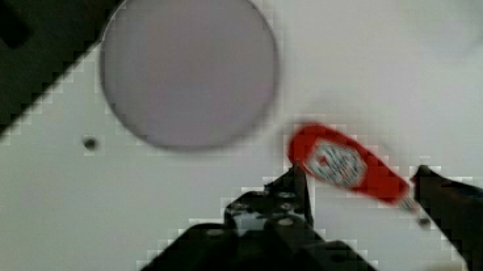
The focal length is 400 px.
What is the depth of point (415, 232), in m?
0.565
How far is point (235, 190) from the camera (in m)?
0.552
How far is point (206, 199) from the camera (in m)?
0.550
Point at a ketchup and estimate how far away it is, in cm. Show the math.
Pixel: (348, 166)
Opposite edges: (343, 188), (362, 145)
Size in the image = sqrt((362 - 343)^2 + (188 - 145)^2) = 47 px
Actual size ≈ 6.3 cm
Depth = focal length * actual size / size in the image = 400 * 6.3 / 47 = 53.6 cm
